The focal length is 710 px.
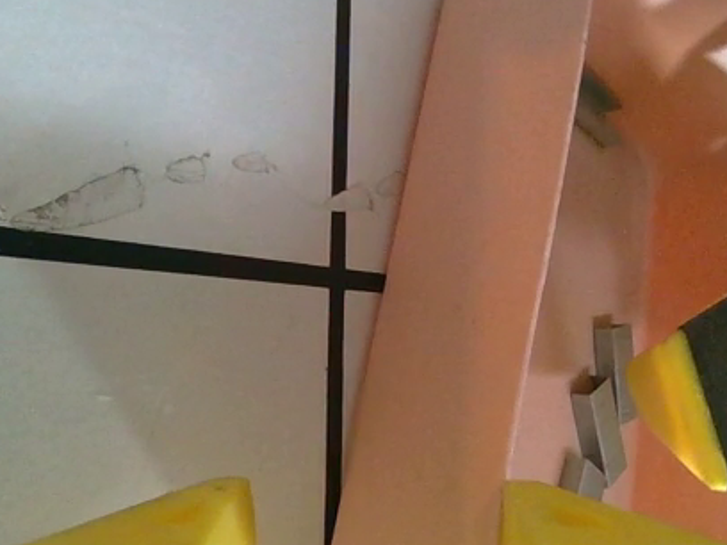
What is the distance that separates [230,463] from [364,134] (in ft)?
0.226

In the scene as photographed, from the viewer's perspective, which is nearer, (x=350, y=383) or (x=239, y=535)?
(x=239, y=535)

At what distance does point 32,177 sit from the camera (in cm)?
9.6

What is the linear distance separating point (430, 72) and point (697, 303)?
11.8 centimetres

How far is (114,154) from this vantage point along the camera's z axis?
0.345ft

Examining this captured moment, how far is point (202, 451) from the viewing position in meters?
0.112

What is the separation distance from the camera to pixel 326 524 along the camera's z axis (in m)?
0.128

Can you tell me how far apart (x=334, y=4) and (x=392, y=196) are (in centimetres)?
4.0

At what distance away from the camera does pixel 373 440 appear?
0.418 ft

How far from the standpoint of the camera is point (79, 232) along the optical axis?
0.100 m

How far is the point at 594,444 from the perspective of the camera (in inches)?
7.40

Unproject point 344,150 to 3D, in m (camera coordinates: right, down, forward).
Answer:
(-0.004, -0.024, 0.138)

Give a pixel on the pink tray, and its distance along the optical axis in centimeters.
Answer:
(455, 275), 12.2 centimeters

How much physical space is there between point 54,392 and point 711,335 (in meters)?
0.120

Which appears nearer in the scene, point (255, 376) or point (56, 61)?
point (56, 61)

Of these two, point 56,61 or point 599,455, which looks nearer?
point 56,61

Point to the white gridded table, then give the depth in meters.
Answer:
[65, 6], 0.101 meters

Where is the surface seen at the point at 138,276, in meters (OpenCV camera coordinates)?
(-0.034, 0.001, 0.106)

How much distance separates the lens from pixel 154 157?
11.0 cm
